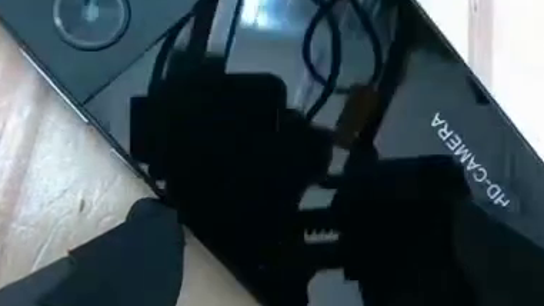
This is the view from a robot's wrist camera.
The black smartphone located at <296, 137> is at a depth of 11.0 cm.
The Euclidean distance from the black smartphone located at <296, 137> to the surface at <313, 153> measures 0.6 cm.
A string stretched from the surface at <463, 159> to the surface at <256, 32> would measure 6.2 cm.
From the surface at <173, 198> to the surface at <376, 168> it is 4.9 cm.
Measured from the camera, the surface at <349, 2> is 11.4 cm away.
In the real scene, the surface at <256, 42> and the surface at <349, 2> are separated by 2.6 cm, point to point.
